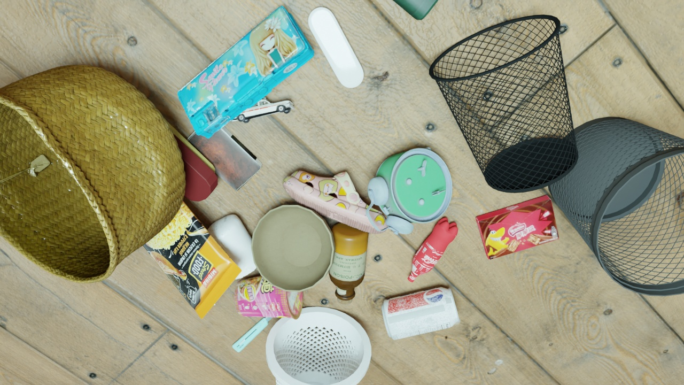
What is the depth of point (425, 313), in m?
0.91
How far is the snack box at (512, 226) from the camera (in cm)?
89.9
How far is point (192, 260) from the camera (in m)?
0.85
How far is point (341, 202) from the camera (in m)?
0.81
